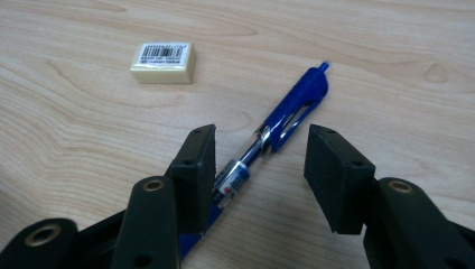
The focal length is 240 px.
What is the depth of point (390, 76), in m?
0.134
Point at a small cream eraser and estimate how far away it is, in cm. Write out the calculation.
Position in the image: (164, 61)
Endpoints: (132, 62), (194, 62)
Size in pixels = 194 - 132 = 62 px
Actual size ≈ 3.4 cm
Depth = focal length · actual size / size in pixels = 240 · 3.4 / 62 = 13.2 cm
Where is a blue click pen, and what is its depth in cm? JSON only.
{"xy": [303, 99], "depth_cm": 12.1}
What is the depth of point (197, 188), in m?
0.070
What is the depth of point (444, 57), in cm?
13.8
